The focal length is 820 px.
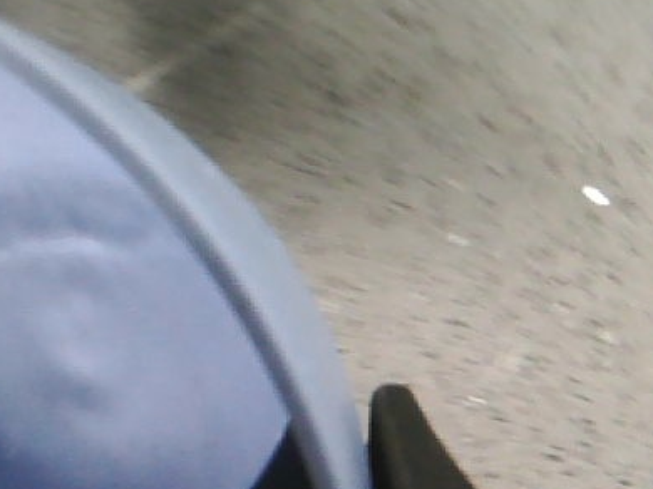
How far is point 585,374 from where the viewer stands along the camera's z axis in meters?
0.205

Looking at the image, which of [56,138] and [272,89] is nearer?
[56,138]

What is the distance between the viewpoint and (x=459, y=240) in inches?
8.33

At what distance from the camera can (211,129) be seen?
0.755ft

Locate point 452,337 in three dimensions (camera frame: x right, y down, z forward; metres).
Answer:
(0.033, 0.024, 0.215)

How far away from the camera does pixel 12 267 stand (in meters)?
0.167

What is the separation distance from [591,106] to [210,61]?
10.3 cm

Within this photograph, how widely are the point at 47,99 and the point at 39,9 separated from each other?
0.417 ft

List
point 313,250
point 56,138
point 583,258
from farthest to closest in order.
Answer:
point 313,250 → point 583,258 → point 56,138

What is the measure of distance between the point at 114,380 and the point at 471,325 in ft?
0.306

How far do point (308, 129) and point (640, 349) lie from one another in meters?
0.102

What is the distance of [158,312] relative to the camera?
15.9 centimetres

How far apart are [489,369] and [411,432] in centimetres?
11.8

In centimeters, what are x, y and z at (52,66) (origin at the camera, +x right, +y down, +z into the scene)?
(-4.1, -2.7, 12.6)

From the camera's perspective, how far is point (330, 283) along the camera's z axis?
22.3 centimetres

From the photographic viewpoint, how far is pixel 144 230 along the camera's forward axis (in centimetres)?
15.1

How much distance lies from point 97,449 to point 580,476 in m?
0.119

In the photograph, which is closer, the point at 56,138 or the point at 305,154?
the point at 56,138

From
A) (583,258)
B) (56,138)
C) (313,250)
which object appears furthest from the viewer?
(313,250)

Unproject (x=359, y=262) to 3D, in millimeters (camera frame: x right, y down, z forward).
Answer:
(9, 5, 220)

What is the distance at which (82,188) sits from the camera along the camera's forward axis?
0.510ft

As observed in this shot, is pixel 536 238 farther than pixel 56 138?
Yes

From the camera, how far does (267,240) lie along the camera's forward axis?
0.377 feet
